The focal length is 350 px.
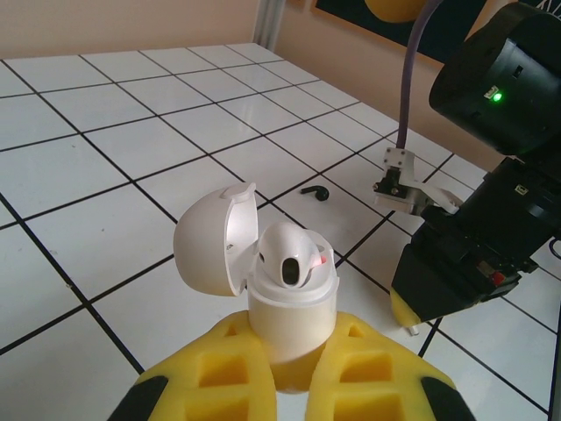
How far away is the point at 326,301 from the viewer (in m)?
0.072

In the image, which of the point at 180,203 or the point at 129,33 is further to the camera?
the point at 129,33

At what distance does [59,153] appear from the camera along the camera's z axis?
1.140 ft

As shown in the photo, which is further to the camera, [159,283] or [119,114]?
[119,114]

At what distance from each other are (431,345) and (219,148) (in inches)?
12.20

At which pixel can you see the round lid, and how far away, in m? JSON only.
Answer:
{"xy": [210, 250], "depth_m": 0.078}

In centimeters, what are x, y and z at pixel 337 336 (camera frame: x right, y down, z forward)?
(1.3, 2.7, 7.5)

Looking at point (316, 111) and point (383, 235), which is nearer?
point (383, 235)

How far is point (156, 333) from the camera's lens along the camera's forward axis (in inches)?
9.38

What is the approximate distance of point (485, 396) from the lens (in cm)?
26.6

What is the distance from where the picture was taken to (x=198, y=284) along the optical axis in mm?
82

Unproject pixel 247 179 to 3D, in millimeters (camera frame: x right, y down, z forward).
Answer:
(-36, -38, 397)

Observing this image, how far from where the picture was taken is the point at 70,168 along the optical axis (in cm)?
33.6

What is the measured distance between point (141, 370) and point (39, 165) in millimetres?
231

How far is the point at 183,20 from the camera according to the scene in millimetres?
640

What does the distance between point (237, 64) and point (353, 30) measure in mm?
248

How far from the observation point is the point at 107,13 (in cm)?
53.2

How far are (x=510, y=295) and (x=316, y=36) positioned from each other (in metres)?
0.633
